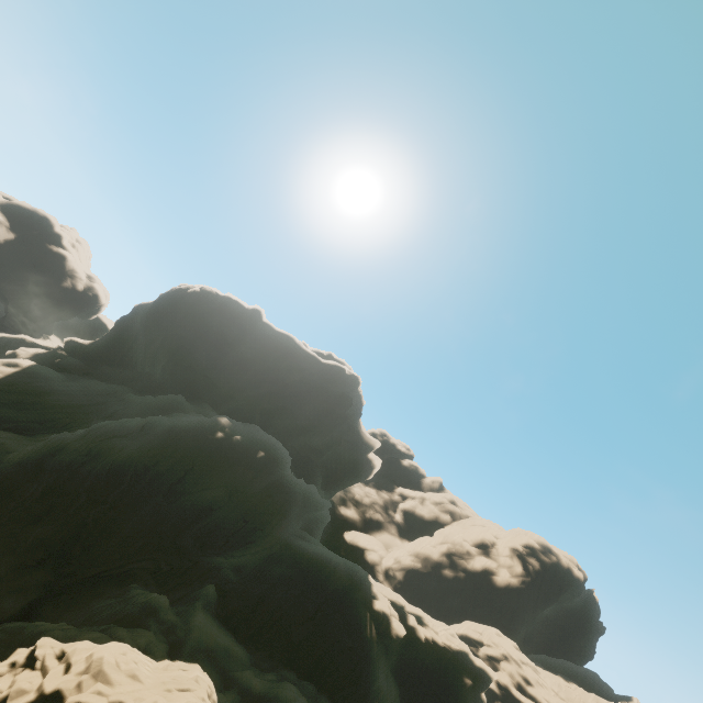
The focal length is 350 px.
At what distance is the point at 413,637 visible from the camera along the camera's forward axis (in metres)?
34.9

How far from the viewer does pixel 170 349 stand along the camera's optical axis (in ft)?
168

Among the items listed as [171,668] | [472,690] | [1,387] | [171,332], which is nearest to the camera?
[171,668]

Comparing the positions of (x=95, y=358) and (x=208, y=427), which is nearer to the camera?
(x=208, y=427)

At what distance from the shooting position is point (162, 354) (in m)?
52.0

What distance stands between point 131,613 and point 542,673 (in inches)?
2686

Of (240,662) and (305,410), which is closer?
(240,662)

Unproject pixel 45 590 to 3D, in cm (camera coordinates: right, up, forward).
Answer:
(-2116, -1652, 2431)

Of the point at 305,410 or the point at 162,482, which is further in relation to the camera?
the point at 305,410

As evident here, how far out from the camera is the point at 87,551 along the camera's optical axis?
85.0 feet

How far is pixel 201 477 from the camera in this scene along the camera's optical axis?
30109 millimetres

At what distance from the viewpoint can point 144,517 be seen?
28047 mm

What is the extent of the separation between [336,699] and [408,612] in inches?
510

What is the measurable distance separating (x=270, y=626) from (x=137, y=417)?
22714 mm

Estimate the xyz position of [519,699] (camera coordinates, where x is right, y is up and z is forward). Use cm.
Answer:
(2384, -4948, 5003)

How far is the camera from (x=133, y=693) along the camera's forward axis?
14.6 meters

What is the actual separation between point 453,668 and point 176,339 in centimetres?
5187

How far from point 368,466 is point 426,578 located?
110 ft

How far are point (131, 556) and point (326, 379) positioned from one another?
34399 mm

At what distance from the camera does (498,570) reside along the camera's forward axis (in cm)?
7838

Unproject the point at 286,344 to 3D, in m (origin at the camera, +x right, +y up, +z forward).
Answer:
(-10.26, 1.12, 55.16)

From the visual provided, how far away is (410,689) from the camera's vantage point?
34.1m

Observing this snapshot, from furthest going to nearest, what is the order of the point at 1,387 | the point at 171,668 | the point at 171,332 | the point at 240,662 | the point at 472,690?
the point at 171,332 → the point at 1,387 → the point at 472,690 → the point at 240,662 → the point at 171,668
